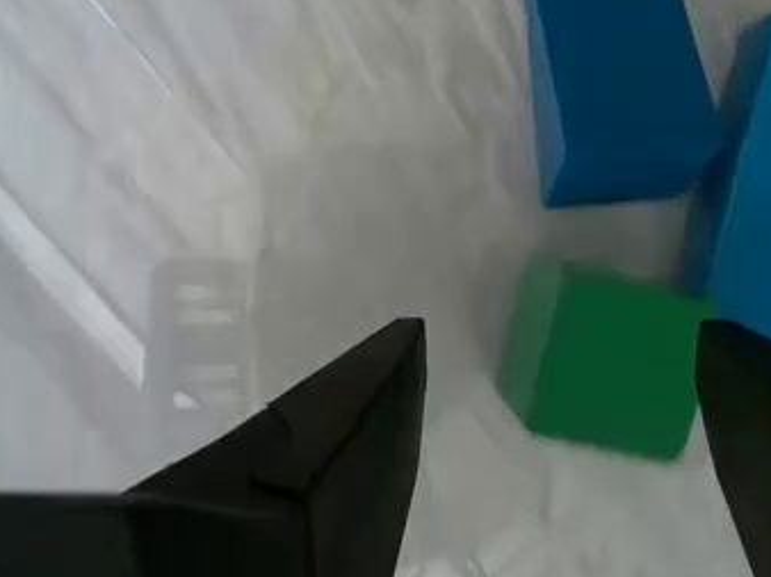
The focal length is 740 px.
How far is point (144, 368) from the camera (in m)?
0.15
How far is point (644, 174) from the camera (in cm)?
14.7
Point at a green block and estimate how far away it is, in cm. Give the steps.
Pixel: (603, 359)
Endpoints: (584, 443), (623, 275)
Size in the image = √((623 - 584)² + (443 - 275)²) = 172 px
Actual size ≈ 3.0 cm
Depth = focal length × actual size / size in the image = 740 × 3.0 / 172 = 12.9 cm
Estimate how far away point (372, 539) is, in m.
0.08
